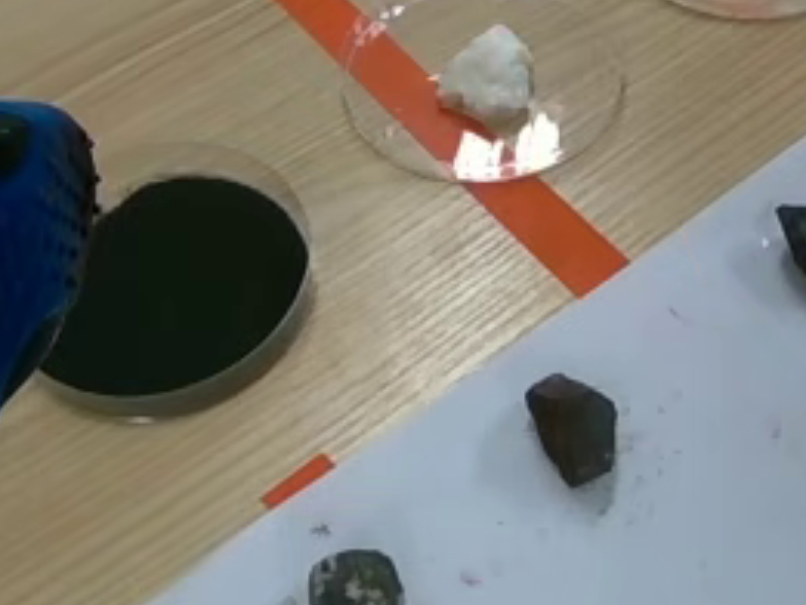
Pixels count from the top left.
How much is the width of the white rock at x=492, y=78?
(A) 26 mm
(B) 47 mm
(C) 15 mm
(A) 26 mm
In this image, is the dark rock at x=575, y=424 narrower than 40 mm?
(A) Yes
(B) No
(A) Yes
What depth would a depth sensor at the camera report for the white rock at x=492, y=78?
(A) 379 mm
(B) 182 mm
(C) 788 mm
(A) 379 mm
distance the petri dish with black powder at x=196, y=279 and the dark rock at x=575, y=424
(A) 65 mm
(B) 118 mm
(B) 118 mm
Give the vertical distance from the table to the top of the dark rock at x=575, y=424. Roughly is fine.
18 mm
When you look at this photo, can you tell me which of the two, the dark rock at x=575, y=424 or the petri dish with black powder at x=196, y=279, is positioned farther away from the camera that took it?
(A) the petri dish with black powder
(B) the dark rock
(A) the petri dish with black powder
